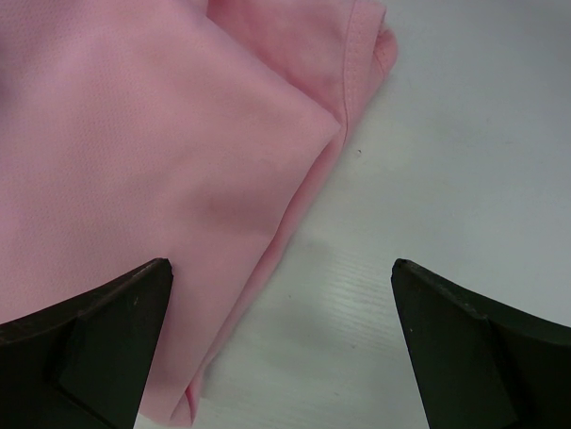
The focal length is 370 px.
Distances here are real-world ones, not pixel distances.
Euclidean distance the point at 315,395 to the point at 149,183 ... 135mm
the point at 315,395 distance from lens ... 192mm
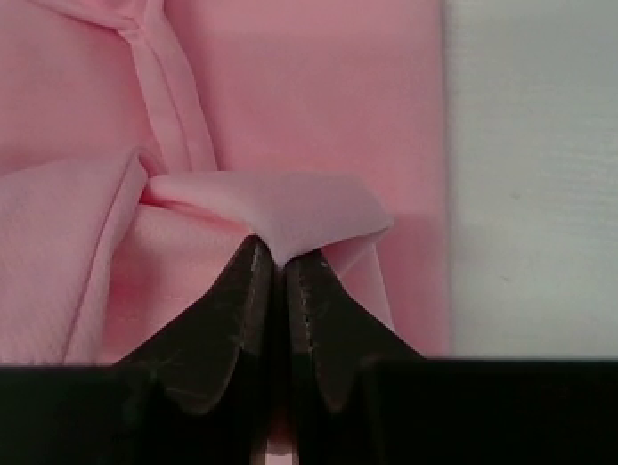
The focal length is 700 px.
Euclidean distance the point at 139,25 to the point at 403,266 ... 110mm
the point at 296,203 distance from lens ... 149mm
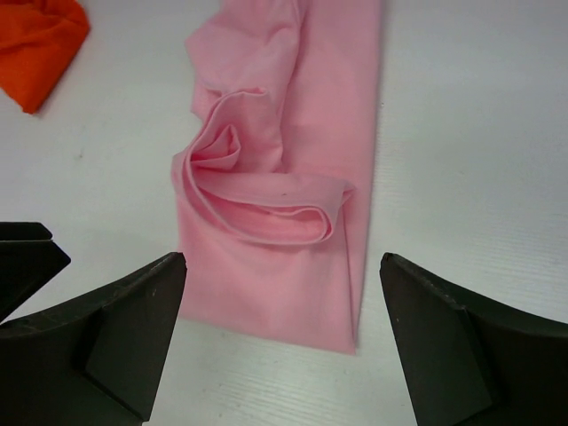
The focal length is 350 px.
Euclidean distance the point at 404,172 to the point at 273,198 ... 107mm
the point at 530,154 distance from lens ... 253mm
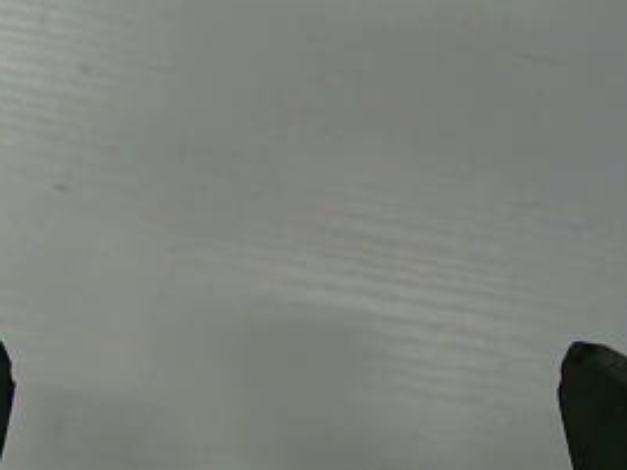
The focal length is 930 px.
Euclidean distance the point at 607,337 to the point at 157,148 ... 111mm
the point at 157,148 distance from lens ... 196mm
